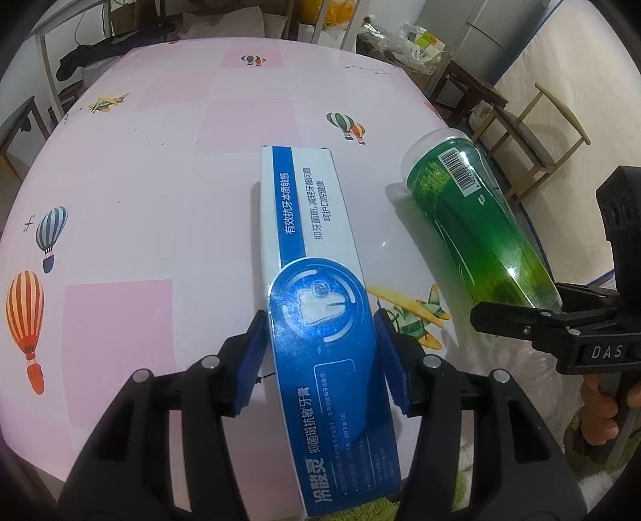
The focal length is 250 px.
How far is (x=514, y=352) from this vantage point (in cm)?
15.5

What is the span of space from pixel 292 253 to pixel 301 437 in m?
0.079

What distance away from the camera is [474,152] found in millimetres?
143

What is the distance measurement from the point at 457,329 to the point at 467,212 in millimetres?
82

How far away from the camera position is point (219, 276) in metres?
0.132

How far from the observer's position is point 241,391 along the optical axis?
0.068 m

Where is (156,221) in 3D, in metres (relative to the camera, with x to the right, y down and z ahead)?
(-0.109, -0.023, 0.135)

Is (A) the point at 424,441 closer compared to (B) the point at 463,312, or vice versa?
(A) the point at 424,441

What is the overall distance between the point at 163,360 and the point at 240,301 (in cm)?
5.6

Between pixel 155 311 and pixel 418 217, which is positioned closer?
pixel 155 311

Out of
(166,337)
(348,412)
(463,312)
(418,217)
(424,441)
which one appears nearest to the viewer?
(424,441)

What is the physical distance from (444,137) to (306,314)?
0.500 ft

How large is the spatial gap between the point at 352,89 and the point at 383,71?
15.7cm

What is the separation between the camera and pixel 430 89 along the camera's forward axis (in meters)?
1.212

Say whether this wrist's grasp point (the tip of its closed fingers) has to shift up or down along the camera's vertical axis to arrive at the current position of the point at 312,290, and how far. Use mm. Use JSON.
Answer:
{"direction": "up", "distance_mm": 20}

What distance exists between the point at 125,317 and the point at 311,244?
11.6 centimetres

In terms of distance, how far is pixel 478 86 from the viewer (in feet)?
2.780

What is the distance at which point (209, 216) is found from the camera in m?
0.146

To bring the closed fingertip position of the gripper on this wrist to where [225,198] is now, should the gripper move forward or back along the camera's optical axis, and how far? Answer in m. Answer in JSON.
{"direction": "forward", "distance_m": 0.024}

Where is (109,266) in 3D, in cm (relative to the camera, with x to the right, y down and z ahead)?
(-13.5, 0.6, 11.3)

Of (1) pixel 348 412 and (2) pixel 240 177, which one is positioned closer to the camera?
(1) pixel 348 412

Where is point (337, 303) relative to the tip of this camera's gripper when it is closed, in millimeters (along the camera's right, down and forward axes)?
(7, -14, -26)

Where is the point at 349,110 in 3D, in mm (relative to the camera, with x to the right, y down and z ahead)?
(31, -165, 243)

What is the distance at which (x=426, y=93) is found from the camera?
1264 mm

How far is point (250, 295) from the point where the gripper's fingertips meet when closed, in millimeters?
41

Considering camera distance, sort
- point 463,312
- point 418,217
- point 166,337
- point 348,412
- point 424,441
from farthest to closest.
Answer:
point 418,217
point 463,312
point 166,337
point 348,412
point 424,441

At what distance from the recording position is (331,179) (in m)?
0.142
